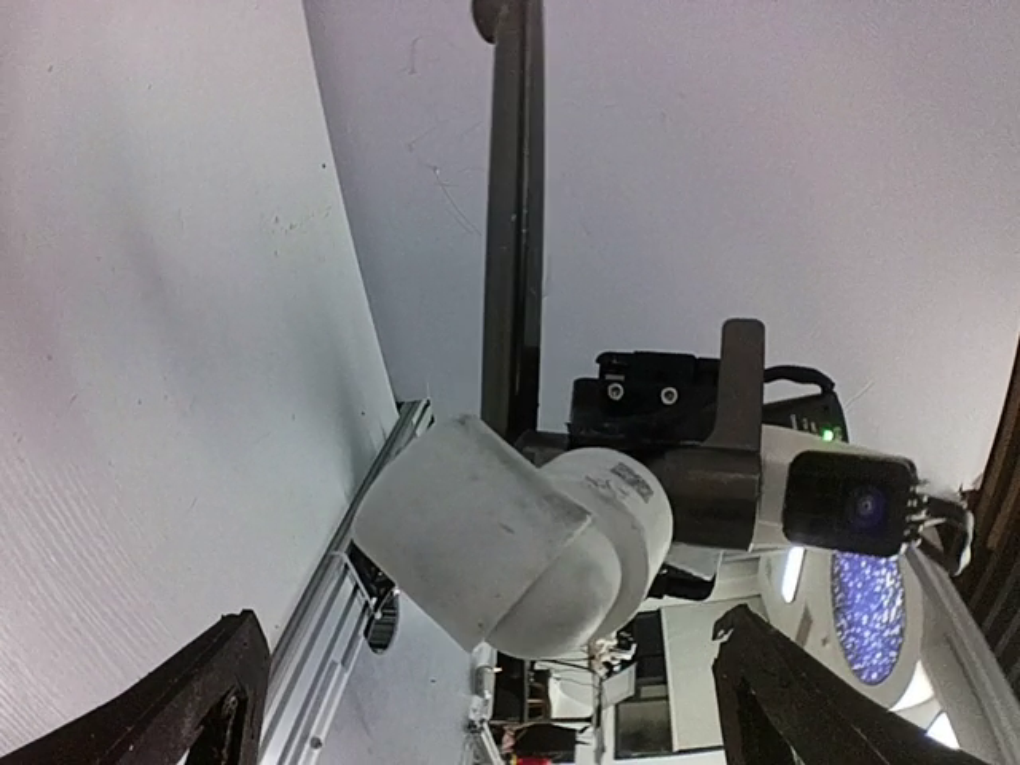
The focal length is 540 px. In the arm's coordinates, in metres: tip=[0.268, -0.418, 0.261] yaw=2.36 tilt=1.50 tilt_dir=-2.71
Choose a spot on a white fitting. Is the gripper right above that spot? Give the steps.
White fitting: pixel (529, 561)
Spot straight below the gripper: (486, 647)
Error right in the picture ~ -0.006 m (measured parallel to the ground, though from here the point appears right of the landing spot)
Error up in the picture ~ 0.016 m
Picture right, in the arm's axes = (cos(yaw), sin(yaw)) = (cos(2.36), sin(2.36)) = (-0.710, 0.704)
Picture up, in the arm's axes = (-sin(yaw), cos(yaw)) = (-0.704, -0.710)
Move = error right * picture right + error up * picture up = -0.006 * (-0.710, 0.704) + 0.016 * (-0.704, -0.710) = (-0.007, -0.016) m
New position = tip + move = (0.268, -0.418) + (-0.007, -0.016) = (0.261, -0.434) m
Distance to move = sqrt((-0.007)**2 + (-0.016)**2) = 0.017 m
Lined up (within 0.02 m)? 0.017 < 0.02, so yes
